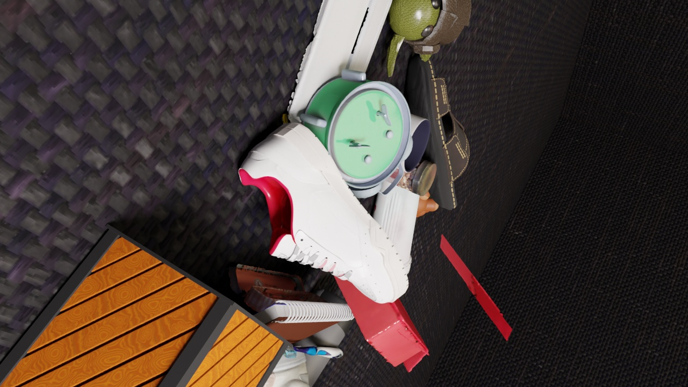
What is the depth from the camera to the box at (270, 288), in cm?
63.9
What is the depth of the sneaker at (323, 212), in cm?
54.0
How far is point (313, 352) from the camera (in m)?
0.681
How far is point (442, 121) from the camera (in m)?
0.772
